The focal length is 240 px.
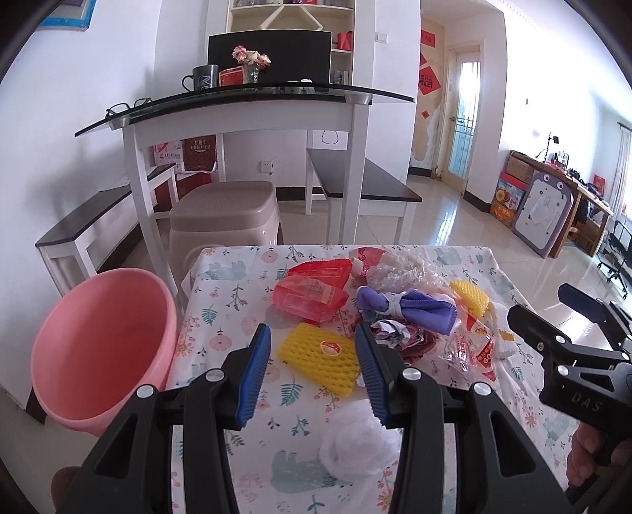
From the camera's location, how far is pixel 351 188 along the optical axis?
0.615 metres

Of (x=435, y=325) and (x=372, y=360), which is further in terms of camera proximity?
(x=435, y=325)

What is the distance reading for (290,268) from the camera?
0.337 meters

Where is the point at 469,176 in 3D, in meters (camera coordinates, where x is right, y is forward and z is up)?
(1.736, 2.184, 1.030)

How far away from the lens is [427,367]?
0.718 ft

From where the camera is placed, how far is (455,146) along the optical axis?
2.537 m

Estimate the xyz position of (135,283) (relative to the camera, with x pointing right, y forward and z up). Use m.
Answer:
(-0.238, 0.260, -0.020)

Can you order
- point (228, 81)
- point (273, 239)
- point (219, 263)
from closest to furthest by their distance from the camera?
point (219, 263), point (273, 239), point (228, 81)

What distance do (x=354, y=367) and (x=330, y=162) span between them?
3.411 feet

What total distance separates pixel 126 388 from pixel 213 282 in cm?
25.3

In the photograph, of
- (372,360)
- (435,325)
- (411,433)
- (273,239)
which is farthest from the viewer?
(273,239)

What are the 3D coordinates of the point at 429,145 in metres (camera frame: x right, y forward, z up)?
(1.551, 2.726, 1.659)

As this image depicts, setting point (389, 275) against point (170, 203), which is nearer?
point (389, 275)

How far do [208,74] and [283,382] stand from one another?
81.1 cm

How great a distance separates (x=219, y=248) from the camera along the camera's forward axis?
0.351m

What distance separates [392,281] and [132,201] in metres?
1.089

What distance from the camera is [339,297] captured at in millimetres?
244

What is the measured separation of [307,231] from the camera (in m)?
1.460

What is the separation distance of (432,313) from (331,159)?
1.097m

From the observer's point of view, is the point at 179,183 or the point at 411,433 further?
the point at 179,183

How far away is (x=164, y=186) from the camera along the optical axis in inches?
56.52

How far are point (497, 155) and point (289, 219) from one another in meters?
2.104

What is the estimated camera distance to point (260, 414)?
0.177m
